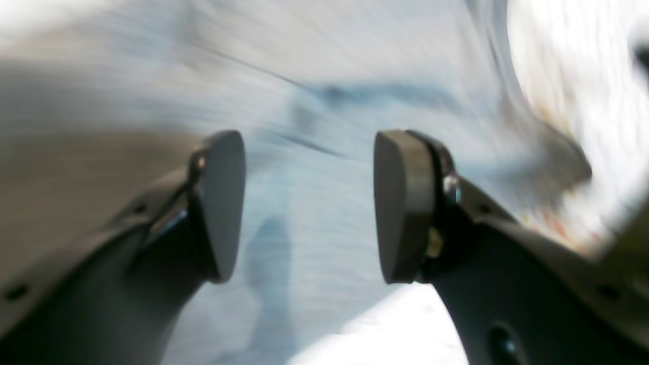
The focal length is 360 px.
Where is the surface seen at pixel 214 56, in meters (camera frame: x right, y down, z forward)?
(-0.050, -0.057, 0.158)

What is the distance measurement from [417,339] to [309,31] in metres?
0.195

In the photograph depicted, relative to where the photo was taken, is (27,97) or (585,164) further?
(585,164)

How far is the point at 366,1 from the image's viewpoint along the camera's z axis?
18.7 cm

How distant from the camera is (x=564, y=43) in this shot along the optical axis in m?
0.266

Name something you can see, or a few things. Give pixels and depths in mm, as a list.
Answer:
- t-shirt (349, 67): 183 mm

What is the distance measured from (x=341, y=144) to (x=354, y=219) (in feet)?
0.133

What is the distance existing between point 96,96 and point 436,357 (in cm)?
24.1

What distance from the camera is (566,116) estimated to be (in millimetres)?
265

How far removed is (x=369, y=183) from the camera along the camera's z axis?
0.628ft

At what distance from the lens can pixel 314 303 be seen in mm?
192

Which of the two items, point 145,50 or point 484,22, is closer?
point 145,50

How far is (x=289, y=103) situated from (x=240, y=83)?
2.5cm

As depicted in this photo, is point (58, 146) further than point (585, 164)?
No

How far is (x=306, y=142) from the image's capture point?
0.175m

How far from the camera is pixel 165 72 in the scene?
0.150 metres

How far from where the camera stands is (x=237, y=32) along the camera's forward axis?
0.162 meters

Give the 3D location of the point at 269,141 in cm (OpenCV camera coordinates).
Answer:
(-2.6, -2.0, 16.8)
